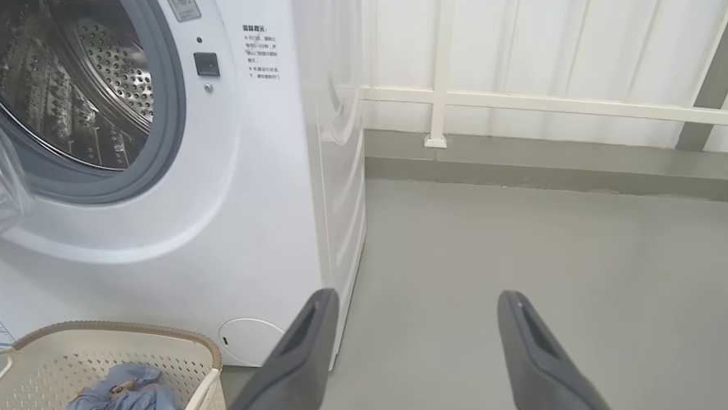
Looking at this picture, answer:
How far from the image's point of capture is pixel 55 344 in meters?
0.562

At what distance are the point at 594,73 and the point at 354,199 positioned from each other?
3.050ft

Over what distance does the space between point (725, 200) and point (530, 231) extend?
682mm

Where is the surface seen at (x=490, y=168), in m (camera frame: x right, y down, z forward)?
(0.373, -0.109, 1.221)

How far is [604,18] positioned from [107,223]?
130.4 centimetres

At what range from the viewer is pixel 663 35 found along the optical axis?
1.181 meters

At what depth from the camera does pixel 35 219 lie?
0.556 m

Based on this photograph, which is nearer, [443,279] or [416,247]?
[443,279]

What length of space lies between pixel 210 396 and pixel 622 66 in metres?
1.367

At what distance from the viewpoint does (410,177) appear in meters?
1.279

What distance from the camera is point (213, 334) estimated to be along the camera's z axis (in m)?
0.596

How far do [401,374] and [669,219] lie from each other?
0.910 metres

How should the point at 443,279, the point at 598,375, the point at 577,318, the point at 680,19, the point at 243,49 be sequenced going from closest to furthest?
the point at 243,49, the point at 598,375, the point at 577,318, the point at 443,279, the point at 680,19

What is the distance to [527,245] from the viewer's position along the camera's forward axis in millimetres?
950

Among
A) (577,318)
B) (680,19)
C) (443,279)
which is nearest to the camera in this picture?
(577,318)

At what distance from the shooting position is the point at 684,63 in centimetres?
120.4

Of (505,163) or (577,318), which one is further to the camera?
(505,163)

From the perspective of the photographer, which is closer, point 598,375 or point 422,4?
point 598,375

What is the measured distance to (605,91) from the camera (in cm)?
124.9

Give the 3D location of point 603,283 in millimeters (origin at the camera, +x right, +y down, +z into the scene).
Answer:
(511, 164, 813)

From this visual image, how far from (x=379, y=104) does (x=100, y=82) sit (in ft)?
2.738

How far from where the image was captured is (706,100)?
48.87 inches

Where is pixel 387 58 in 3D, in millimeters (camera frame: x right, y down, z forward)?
(71, -445, 1331)
